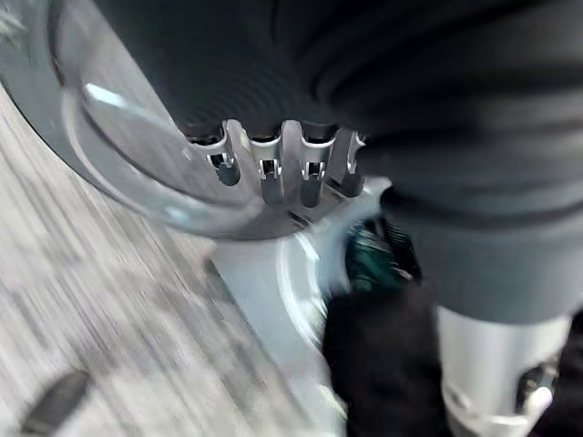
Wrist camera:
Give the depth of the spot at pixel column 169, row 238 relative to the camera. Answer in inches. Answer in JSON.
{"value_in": 25.7}
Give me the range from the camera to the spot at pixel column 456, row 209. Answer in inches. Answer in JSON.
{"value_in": 2.6}
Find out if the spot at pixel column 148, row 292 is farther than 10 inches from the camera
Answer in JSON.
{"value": true}
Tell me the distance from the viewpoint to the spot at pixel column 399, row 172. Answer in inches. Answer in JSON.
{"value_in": 2.7}
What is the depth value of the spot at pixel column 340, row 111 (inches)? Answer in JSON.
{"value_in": 2.9}
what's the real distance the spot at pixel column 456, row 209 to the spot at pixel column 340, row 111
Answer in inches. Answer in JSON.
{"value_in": 1.5}
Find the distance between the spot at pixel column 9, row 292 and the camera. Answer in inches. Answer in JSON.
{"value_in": 18.1}
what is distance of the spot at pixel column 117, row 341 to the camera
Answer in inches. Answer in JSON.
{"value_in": 20.5}
